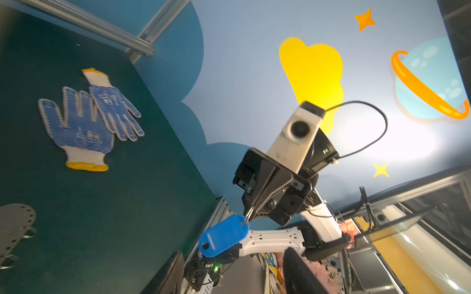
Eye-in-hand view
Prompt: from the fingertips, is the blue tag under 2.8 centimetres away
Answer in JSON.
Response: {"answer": false}

